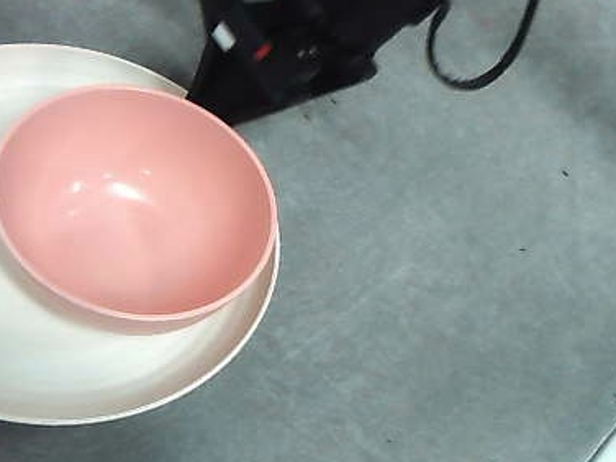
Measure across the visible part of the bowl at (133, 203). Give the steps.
True size: about 12.2 cm
Edge pixels: (5, 139), (263, 268)
Apparent size = sqrt((263 - 5)^2 + (268 - 139)^2) = 288 px
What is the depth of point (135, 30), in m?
0.434
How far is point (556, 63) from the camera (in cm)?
55.5
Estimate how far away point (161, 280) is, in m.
0.355
